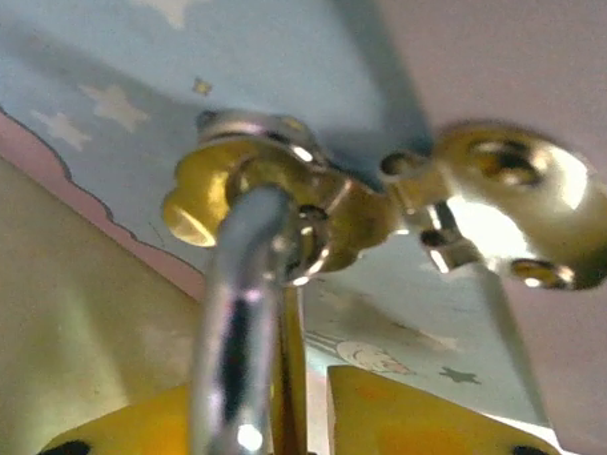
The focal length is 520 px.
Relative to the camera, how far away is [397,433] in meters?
0.072

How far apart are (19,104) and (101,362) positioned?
44 millimetres

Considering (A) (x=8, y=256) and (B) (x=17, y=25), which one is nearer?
(B) (x=17, y=25)

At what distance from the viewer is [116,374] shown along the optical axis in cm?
8.8

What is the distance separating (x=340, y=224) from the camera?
6.4 centimetres

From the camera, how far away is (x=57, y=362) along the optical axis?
7.9 cm

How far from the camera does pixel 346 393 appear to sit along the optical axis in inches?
3.15

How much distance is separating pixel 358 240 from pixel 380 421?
26mm

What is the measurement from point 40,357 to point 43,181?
0.026 meters

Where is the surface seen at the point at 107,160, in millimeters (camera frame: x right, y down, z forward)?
(-26, -9, 69)

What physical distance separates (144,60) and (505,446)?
0.062 meters

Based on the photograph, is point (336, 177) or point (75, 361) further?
point (75, 361)

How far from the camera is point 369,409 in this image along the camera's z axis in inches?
2.97

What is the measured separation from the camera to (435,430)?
7.3 cm

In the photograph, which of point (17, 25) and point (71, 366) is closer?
point (17, 25)

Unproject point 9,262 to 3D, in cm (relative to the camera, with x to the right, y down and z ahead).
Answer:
(-4.1, 0.5, 7.2)

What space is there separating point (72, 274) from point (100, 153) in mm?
23

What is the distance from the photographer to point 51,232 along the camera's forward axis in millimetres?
76

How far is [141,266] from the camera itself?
9.1cm

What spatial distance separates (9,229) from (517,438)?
0.073m

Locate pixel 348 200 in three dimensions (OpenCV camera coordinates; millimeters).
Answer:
(5, -3, 62)
